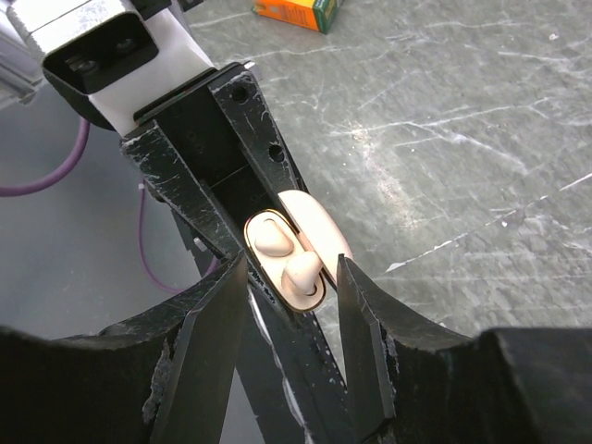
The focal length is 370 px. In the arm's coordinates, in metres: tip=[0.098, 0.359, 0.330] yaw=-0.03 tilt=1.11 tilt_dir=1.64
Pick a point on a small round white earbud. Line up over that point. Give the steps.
Small round white earbud: pixel (272, 242)
Going straight down, the gripper lands at: (295, 267)
Offset right in the image ≈ -0.012 m
Offset up in the image ≈ 0.012 m
Image right, in the arm's axes = (cos(yaw), sin(yaw)) = (cos(-0.03), sin(-0.03)) = (1.000, -0.030)
Image up, in the arm's axes = (-sin(yaw), cos(yaw)) = (0.030, 1.000)
Move = offset right · image right + offset up · image up = -0.012 · (1.000, -0.030) + 0.012 · (0.030, 1.000) = (-0.012, 0.012) m
Target = tip + move = (0.098, 0.359) + (-0.012, 0.012) = (0.086, 0.371) m
Length of the move = √((-0.012)² + 0.012²) = 0.017 m
Lined up to begin with (within 0.02 m)? 0.017 < 0.02, so yes
